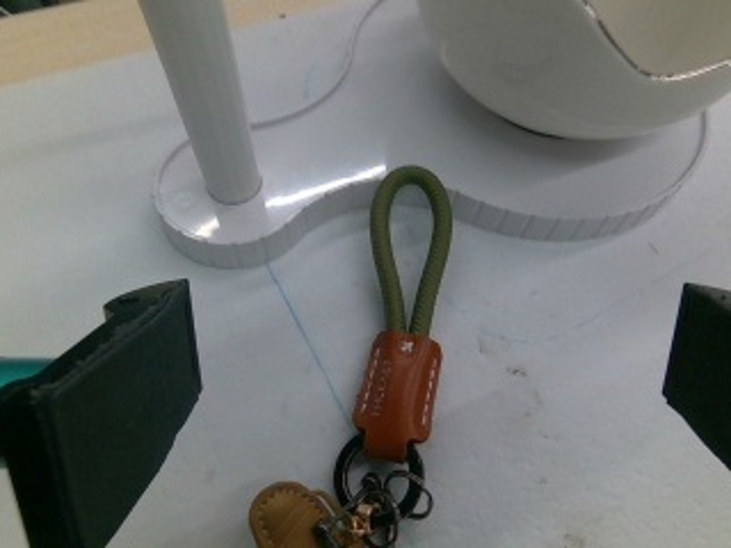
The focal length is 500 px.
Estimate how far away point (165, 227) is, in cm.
17.6
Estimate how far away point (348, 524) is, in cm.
13.6
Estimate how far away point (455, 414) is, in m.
0.16
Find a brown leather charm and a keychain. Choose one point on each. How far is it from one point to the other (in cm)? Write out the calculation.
Brown leather charm: pixel (396, 396), depth ≈ 15.1 cm
Keychain: pixel (298, 519), depth ≈ 13.1 cm
Gap in the image plane ≈ 3.9 cm
Depth gap = 15.1 − 13.1 = 2.0 cm
Distance = √(gap in the image plane² + depth gap²) = √(3.9² + 2.0²) = 4.4 cm
